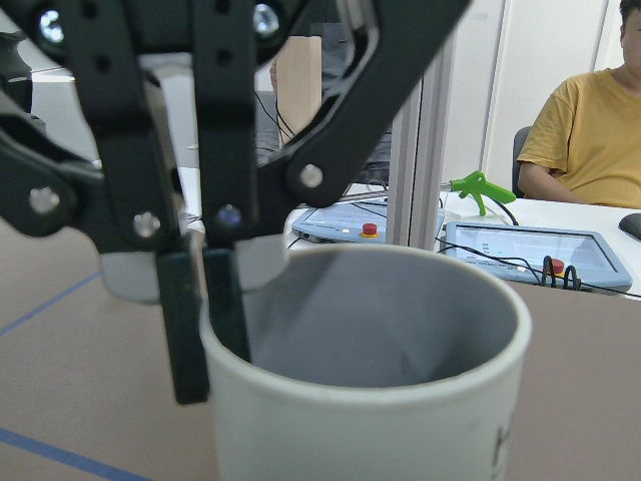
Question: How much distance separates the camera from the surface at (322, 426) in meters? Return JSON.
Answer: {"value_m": 0.087}

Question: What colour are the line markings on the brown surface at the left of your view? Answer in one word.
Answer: Blue

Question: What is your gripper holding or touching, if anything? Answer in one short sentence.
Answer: The gripper is gripping the rim of a white cup.

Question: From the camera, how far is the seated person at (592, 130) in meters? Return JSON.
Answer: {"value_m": 1.378}

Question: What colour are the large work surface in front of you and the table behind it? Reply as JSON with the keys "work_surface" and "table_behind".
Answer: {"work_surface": "brown", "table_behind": "white"}

